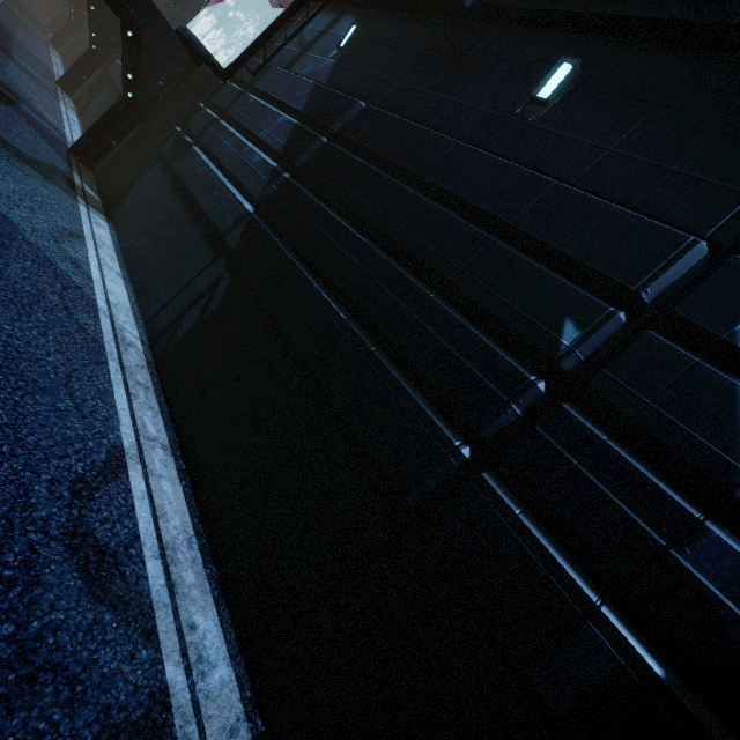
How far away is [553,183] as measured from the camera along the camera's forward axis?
4.20 metres

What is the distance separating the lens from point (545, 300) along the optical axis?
367 cm

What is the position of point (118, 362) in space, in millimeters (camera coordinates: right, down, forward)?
(-3852, -115, 5668)

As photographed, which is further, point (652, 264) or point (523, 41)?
point (523, 41)

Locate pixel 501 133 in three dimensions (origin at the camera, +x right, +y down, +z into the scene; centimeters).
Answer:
(184, -331, 518)

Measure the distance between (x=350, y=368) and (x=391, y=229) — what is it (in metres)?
2.06

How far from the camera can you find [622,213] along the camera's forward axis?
12.1 ft

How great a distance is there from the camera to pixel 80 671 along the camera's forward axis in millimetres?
2619

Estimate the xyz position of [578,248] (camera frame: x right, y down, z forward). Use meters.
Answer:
(2.11, -1.24, 3.75)

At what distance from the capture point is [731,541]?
246cm

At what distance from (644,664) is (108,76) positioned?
27.1 meters

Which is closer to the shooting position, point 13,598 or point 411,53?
point 13,598

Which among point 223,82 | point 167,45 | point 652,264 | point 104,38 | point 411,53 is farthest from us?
point 104,38

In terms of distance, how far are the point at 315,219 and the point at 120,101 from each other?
35.3ft

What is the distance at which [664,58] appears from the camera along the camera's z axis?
14.8 feet

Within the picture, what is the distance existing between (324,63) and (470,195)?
661 centimetres

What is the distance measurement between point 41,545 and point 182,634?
4.71 ft

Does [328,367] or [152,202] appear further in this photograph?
[152,202]

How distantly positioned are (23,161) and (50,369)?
7216mm

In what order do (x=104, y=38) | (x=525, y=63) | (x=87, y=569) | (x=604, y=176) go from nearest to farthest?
(x=87, y=569)
(x=604, y=176)
(x=525, y=63)
(x=104, y=38)

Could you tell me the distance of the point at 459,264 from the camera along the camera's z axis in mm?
4297

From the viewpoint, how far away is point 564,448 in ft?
10.1

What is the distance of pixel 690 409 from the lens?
2820 mm
